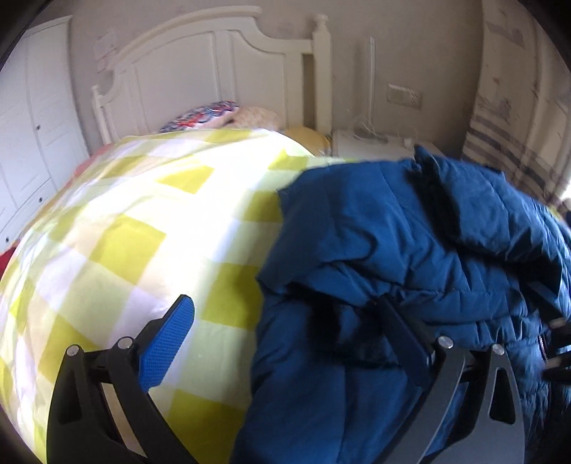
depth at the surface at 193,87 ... 0.85 m
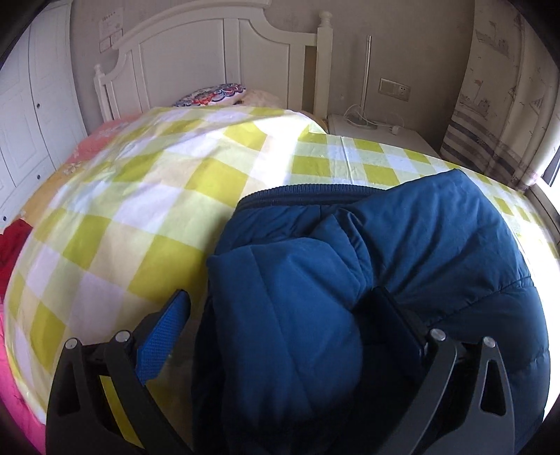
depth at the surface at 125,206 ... 0.17 m
